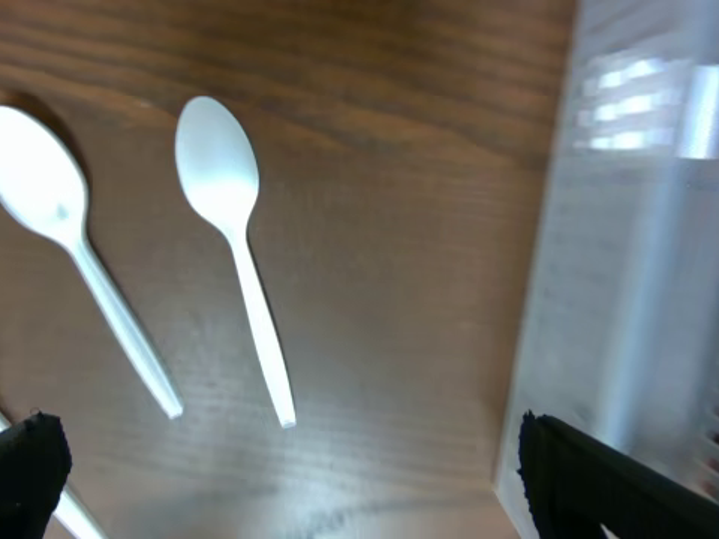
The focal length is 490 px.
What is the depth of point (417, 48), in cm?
22.8
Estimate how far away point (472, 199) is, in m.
0.241
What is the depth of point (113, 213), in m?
0.235
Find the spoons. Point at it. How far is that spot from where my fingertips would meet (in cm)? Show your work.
Where the fingertips would meet: at (283, 442), depth ≈ 9.5 cm
Spoons: at (232, 238), depth ≈ 23.7 cm
Forward = object depth − fingertip depth = 23.7 − 9.5 = 14.2 cm
Right of the fingertips ≈ -2.6 cm
Down from the fingertips ≈ -4.9 cm
Total distance = √(forward² + right² + down²) = √(14.2² + (-2.6)² + (-4.9)²) = 15.2 cm
